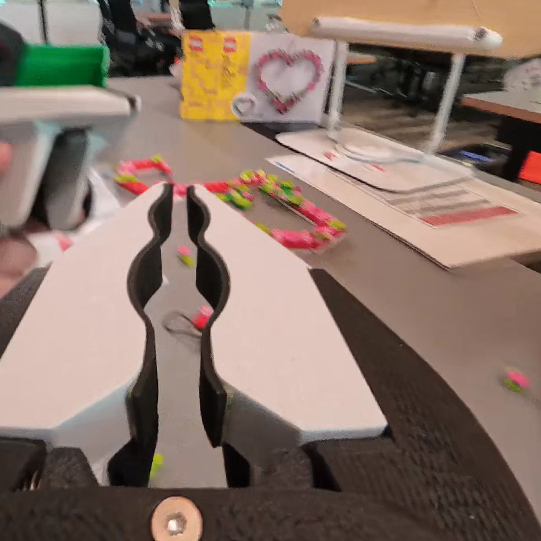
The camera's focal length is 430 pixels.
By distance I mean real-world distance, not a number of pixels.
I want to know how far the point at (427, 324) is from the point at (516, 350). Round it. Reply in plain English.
The real-world distance between the point at (427, 324) and the point at (516, 350) is approximately 5 cm.

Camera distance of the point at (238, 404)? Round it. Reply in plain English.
From the lens, the point at (238, 404) is about 7 cm away.

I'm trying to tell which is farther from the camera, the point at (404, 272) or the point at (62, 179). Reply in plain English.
Between the point at (404, 272) and the point at (62, 179), the more distant from the lens is the point at (404, 272).

